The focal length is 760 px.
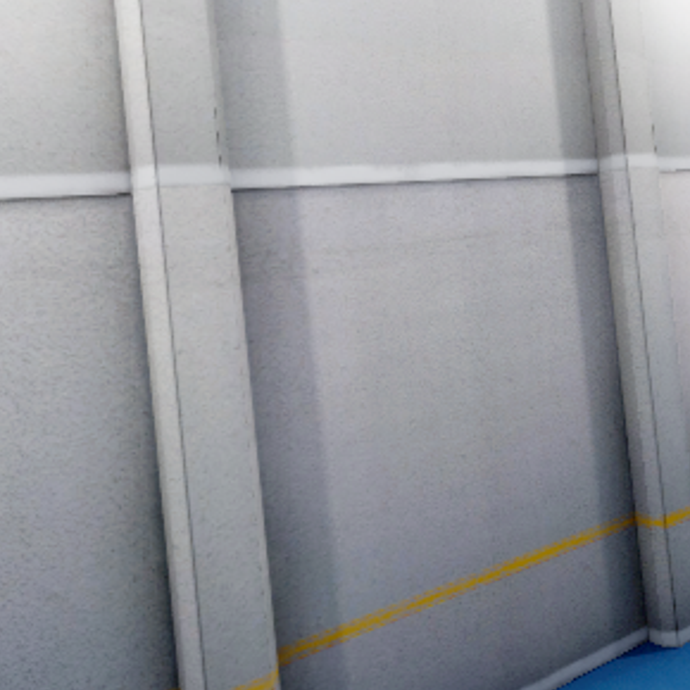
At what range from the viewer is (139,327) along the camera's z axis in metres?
4.51

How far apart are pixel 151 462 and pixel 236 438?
0.52 meters

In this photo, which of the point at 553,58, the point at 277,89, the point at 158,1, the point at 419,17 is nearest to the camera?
the point at 158,1

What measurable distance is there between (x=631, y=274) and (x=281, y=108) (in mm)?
3330

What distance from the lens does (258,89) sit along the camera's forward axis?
479 centimetres

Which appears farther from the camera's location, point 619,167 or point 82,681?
point 619,167

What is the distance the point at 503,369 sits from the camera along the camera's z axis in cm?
594

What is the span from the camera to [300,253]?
501 centimetres

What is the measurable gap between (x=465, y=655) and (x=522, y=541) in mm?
914

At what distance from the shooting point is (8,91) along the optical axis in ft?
13.3

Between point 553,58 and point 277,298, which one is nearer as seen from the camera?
point 277,298

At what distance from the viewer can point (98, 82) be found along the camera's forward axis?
169 inches

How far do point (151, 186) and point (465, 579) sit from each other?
11.8 ft

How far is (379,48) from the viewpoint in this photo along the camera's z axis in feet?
17.2

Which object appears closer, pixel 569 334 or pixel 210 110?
pixel 210 110

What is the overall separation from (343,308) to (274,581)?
1788 millimetres

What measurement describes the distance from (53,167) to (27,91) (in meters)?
0.44

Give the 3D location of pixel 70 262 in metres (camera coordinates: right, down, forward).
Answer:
(-1.55, -0.49, 4.29)

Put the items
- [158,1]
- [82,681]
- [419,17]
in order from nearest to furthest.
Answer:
[158,1]
[82,681]
[419,17]

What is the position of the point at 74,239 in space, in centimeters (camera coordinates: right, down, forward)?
(-154, -63, 430)

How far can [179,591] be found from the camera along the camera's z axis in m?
4.58

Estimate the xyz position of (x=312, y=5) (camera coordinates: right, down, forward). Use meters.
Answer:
(-0.22, -2.34, 4.95)

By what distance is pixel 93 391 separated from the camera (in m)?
4.41
